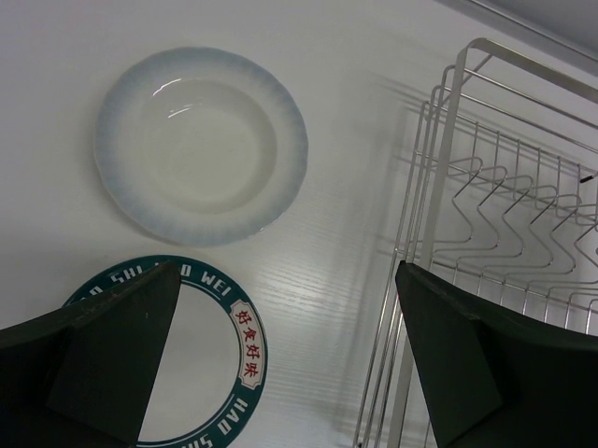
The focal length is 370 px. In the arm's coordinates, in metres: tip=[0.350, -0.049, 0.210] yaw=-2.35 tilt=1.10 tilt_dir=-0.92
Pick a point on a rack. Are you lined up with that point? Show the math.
Rack: at (505, 224)
Where the gripper would land if lowered straight down: (236, 288)
Gap right in the image ≈ 0.308 m
Gap up in the image ≈ 0.074 m
Image right, in the arm's axes = (cos(yaw), sin(yaw)) = (cos(-2.35), sin(-2.35)) = (-0.703, -0.711)
Image up, in the arm's axes = (-sin(yaw), cos(yaw)) = (0.711, -0.703)
Move = gap right · image right + gap up · image up = 0.308 · (-0.703, -0.711) + 0.074 · (0.711, -0.703) = (-0.164, -0.271) m
New position = tip + move = (0.350, -0.049) + (-0.164, -0.271) = (0.186, -0.320) m
Length of the move = √((-0.164)² + (-0.271)²) = 0.317 m
Lined up (within 0.02 m)? 0.317 ≥ 0.02, so no
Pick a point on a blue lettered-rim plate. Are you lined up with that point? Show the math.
Blue lettered-rim plate: at (201, 355)
Where the gripper would land if lowered straight down: (236, 288)
Gap right in the image ≈ -0.028 m
Gap up in the image ≈ -0.057 m
Image right, in the arm's axes = (cos(yaw), sin(yaw)) = (cos(-2.35), sin(-2.35)) = (-0.703, -0.711)
Image up, in the arm's axes = (-sin(yaw), cos(yaw)) = (0.711, -0.703)
Move = gap right · image right + gap up · image up = -0.028 · (-0.703, -0.711) + (-0.057) · (0.711, -0.703) = (-0.021, 0.060) m
New position = tip + move = (0.350, -0.049) + (-0.021, 0.060) = (0.329, 0.011) m
Length of the move = √((-0.021)² + 0.060²) = 0.064 m
Lined up (within 0.02 m)? 0.064 ≥ 0.02, so no
